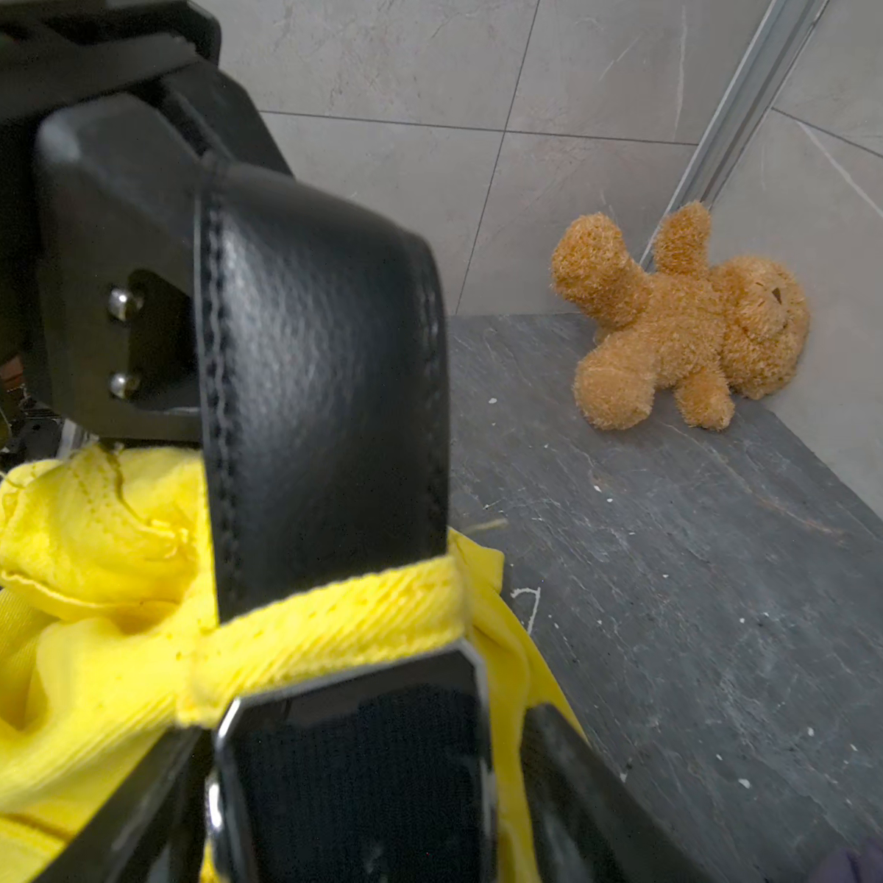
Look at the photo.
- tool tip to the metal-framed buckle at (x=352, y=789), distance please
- roughly 2.4 centimeters
